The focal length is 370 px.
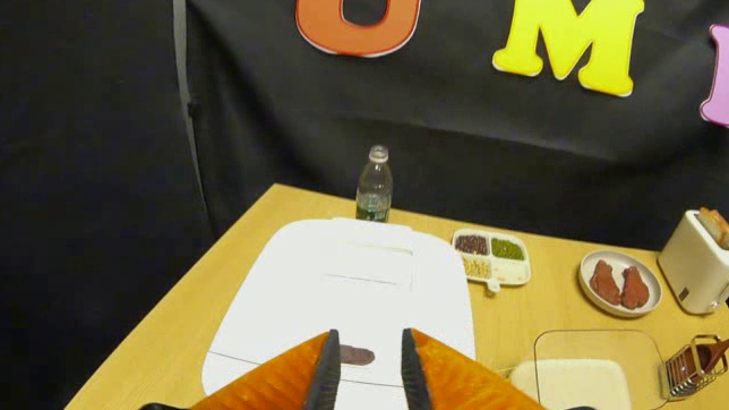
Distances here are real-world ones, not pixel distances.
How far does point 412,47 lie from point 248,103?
39.7 centimetres

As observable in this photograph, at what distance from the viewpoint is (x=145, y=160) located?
2.416 ft

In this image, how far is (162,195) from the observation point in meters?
0.81

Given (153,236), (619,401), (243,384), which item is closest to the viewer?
(243,384)

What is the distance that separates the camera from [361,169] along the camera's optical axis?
796 millimetres

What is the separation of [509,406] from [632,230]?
92.1cm

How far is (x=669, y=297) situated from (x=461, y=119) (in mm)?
613

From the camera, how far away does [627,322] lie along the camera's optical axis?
18.22 inches

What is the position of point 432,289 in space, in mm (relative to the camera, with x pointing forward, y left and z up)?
(337, -65, -94)

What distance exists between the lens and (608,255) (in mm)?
609

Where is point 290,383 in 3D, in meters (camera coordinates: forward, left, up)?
(0.105, 0.025, -0.067)

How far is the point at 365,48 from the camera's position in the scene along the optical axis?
0.67 m

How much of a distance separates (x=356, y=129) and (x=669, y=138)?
731mm

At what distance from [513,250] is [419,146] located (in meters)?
0.31

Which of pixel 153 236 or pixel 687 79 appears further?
pixel 153 236

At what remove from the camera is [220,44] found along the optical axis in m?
0.69

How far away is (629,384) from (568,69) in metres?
0.67

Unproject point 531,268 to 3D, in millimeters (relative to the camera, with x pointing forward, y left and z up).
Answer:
(604, -303, -138)

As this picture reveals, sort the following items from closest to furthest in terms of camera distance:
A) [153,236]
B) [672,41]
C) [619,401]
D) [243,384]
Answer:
[243,384], [619,401], [672,41], [153,236]

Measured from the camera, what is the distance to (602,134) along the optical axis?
0.65 m

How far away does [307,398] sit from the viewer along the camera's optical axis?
9.5 cm

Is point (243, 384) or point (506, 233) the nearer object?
point (243, 384)
